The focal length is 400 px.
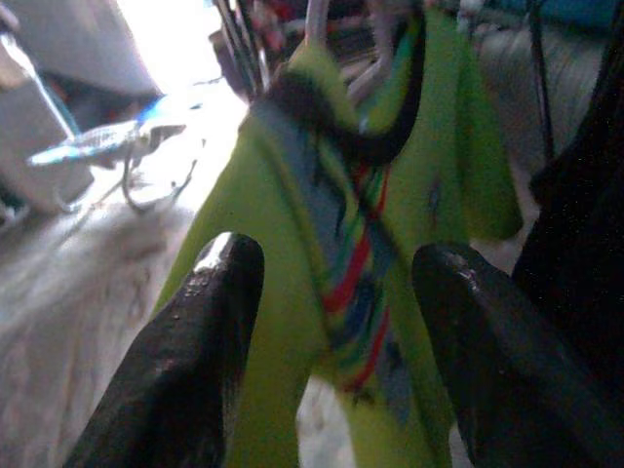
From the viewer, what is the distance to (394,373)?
0.27 metres

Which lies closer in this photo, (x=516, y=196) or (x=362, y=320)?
(x=362, y=320)

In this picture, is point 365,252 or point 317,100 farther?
point 365,252

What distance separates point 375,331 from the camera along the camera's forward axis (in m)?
0.24

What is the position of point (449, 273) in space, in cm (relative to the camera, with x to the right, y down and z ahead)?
(2.7, 0.8, 8.2)

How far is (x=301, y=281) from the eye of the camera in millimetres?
181

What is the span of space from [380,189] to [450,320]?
15.6cm

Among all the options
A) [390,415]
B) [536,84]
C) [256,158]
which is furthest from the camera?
[536,84]

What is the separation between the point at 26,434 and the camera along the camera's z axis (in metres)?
0.92

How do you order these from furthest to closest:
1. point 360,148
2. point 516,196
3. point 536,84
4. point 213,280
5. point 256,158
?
point 536,84 > point 516,196 > point 360,148 > point 256,158 > point 213,280

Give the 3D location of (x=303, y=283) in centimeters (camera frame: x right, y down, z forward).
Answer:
(-0.6, 2.3, 18.3)

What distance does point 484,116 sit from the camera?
1.229 feet

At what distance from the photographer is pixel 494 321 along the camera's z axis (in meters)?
0.07

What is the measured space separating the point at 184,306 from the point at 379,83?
0.21 meters

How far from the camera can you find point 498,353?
6.3 cm

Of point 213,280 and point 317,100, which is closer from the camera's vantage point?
point 213,280

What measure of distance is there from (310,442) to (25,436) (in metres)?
0.69

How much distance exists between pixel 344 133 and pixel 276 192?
5.3cm

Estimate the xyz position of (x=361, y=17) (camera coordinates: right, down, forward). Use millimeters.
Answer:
(26, -128, 232)

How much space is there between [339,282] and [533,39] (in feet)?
3.27

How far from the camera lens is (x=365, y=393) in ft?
0.85

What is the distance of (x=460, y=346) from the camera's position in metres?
0.08
